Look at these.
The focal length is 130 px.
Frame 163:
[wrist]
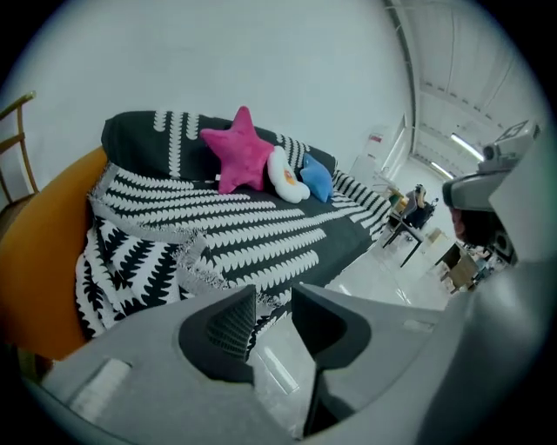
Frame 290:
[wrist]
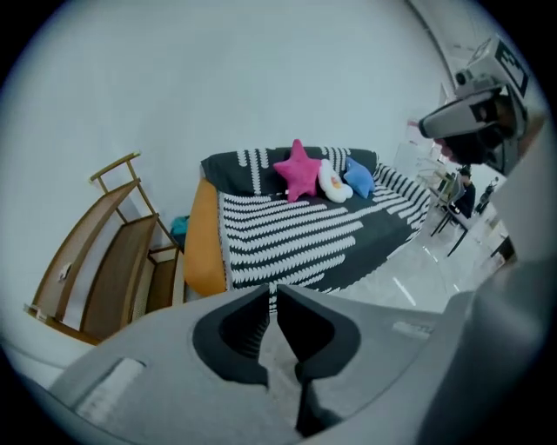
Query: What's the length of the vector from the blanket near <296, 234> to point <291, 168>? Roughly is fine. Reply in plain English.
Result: About 356mm apart.
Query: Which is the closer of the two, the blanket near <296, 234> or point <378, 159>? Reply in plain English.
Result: I'd say the blanket near <296, 234>.
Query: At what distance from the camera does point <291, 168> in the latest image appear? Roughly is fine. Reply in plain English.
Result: It's roughly 680mm from the lens.
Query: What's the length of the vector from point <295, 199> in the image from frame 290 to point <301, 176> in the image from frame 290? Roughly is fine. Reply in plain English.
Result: roughly 144mm
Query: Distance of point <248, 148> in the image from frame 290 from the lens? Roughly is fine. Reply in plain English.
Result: 724mm from the camera.
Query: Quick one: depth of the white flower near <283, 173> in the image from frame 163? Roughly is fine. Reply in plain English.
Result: About 602mm.
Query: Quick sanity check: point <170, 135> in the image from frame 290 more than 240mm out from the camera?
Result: Yes
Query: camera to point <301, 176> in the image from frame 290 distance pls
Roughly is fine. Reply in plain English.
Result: Approximately 707mm.
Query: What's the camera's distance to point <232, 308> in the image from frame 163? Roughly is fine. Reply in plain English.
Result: Maybe 71mm.
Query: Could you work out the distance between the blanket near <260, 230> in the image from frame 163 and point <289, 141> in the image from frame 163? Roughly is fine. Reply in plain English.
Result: Roughly 630mm.
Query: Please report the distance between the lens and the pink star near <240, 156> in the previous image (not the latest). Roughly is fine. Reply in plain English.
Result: 441mm.
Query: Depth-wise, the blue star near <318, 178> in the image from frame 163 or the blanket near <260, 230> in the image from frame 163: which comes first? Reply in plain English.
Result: The blanket is closer.
